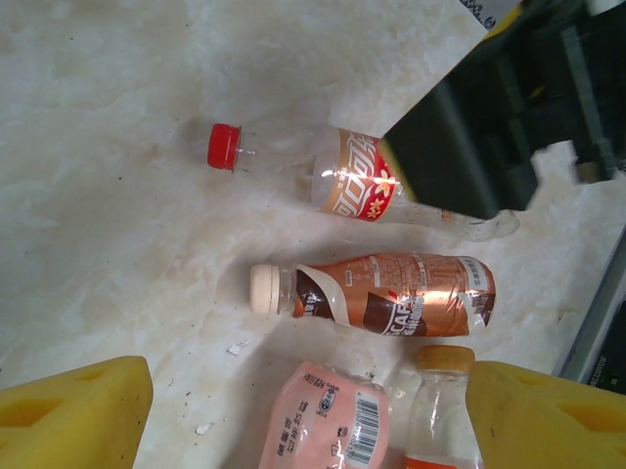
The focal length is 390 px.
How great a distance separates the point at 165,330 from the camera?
9.80 inches

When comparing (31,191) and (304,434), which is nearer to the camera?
(304,434)

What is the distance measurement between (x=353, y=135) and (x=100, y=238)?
0.18 meters

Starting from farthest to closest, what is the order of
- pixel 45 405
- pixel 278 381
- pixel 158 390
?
pixel 278 381, pixel 158 390, pixel 45 405

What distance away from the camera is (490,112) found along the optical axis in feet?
0.46

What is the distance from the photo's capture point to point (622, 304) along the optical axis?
38.2cm

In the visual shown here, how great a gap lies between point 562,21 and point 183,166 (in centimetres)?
23.8

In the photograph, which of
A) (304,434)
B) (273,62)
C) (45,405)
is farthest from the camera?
(273,62)

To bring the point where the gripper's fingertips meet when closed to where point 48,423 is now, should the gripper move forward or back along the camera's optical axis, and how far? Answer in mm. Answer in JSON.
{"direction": "back", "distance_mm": 32}

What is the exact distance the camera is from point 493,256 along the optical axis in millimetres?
347

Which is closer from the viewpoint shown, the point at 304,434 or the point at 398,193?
the point at 304,434

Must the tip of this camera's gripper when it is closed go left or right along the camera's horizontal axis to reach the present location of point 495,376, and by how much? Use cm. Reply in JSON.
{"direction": "right", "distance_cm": 4.0}

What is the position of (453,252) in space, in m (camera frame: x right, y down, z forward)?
(0.128, 0.013, 0.335)

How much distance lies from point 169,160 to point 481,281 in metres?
0.23

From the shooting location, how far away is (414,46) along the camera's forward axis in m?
0.39

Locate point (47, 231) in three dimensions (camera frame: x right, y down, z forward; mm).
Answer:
(-165, -4, 243)

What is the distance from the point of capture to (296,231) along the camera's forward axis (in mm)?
296

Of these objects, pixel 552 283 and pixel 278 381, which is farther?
pixel 552 283

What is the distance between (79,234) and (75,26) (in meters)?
0.16

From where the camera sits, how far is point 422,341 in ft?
0.99

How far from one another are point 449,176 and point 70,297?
0.23 m

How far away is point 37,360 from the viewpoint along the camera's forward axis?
0.733ft

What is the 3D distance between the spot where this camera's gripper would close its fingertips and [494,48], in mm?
120

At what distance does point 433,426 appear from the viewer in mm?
286

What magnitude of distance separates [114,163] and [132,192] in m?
0.03

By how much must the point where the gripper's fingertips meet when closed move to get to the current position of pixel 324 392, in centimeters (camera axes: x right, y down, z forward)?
(0.9, 5.1, 11.7)

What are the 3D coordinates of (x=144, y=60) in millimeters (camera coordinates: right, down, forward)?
(-126, -138, 296)
